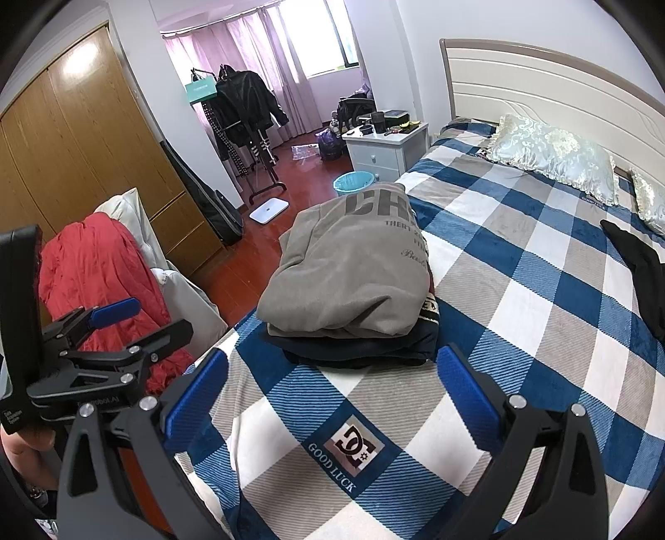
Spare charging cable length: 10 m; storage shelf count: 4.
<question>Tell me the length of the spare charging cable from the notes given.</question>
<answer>The spare charging cable is 10 m long.</answer>
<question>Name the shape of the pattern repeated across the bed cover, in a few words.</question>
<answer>Squares</answer>
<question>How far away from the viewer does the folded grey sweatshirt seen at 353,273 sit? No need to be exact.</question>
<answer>Looks like 367 mm.</answer>
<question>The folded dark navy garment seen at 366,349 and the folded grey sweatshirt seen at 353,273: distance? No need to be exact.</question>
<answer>approx 130 mm</answer>
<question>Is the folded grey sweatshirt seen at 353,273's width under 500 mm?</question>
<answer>yes</answer>
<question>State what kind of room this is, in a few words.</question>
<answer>A bedroom</answer>
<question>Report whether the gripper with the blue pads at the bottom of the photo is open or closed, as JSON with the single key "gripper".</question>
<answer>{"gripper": "open"}</answer>
